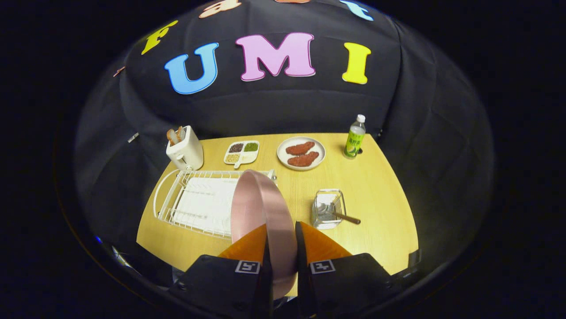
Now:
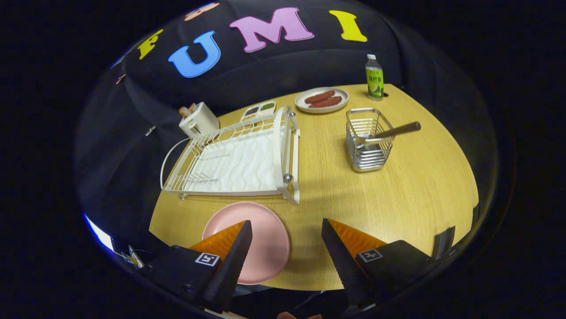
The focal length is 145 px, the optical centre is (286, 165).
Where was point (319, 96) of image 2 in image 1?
[300, 148]
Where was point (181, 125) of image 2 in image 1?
[168, 153]
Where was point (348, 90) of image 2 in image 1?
[327, 143]
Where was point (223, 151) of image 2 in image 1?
[207, 188]
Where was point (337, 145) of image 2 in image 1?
[305, 204]
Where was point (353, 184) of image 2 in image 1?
hidden
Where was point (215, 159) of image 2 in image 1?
[200, 195]
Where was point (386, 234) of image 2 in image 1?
hidden
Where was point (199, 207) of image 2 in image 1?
[189, 237]
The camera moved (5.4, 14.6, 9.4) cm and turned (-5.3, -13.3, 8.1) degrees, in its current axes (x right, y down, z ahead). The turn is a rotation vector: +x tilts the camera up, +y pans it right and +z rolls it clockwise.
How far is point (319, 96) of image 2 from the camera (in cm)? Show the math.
Same point in image 1: (300, 148)
Lens distortion: too large to triangulate
Depth by eye ≈ 50.4 cm
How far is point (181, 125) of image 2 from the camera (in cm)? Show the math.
Same point in image 1: (168, 153)
Lens distortion: too large to triangulate
Depth by eye ≈ 45.9 cm
